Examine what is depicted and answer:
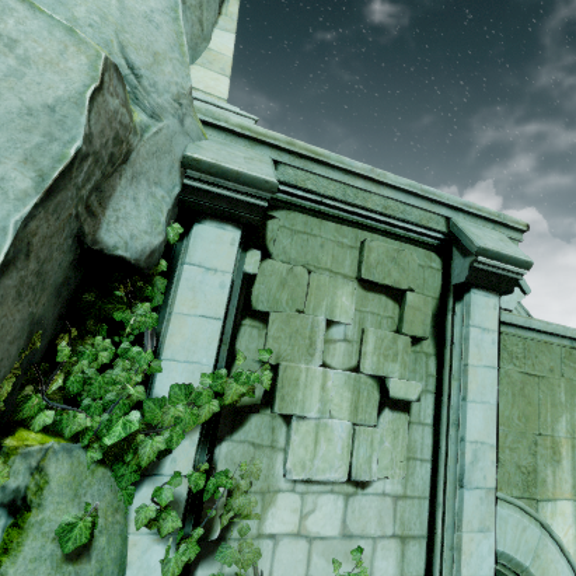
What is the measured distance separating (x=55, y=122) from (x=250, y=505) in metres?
3.77

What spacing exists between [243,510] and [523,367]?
14.7ft

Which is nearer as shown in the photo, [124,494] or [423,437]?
[124,494]

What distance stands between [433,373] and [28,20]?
205 inches

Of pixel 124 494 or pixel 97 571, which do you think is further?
pixel 124 494

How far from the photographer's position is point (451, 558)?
16.5ft

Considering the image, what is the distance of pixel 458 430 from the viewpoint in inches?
207

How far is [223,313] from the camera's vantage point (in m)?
4.57

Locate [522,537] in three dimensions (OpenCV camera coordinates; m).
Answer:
(3.12, 3.29, 5.82)

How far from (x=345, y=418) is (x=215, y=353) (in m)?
1.72

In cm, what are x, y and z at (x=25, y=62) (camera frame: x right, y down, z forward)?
(-152, -134, 280)

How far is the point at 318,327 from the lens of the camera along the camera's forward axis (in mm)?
5201

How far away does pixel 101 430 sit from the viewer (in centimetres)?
391

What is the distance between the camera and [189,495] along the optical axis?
4.30 metres

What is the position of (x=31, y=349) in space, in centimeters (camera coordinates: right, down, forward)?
(-172, 40, 342)

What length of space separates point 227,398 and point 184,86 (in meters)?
3.03

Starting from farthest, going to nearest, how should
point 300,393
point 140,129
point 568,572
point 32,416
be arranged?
point 568,572
point 300,393
point 140,129
point 32,416

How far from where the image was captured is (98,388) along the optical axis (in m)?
3.94

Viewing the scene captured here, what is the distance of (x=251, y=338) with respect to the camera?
502cm

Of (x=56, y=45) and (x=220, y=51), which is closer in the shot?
(x=56, y=45)

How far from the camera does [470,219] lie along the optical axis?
594 cm

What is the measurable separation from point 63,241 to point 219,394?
2078 mm

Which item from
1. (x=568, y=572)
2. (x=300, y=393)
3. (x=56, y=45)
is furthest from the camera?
(x=568, y=572)
